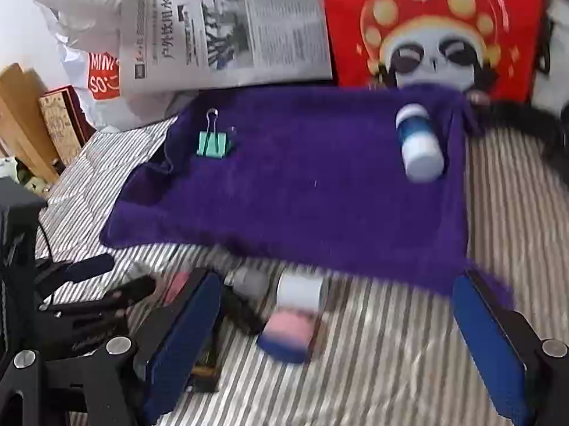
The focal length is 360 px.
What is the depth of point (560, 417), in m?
0.047
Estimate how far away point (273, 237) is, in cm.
26.7
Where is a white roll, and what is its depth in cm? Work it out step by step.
Pixel: (301, 293)
Endpoints: (277, 289), (325, 297)
Apparent span = √((325 - 277)² + (297 - 289)²) = 49 px
Physical span ≈ 3.5 cm
Distance from the camera = focal length · physical span / apparent span = 360 · 3.5 / 49 = 25.7 cm
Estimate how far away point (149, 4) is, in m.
0.376
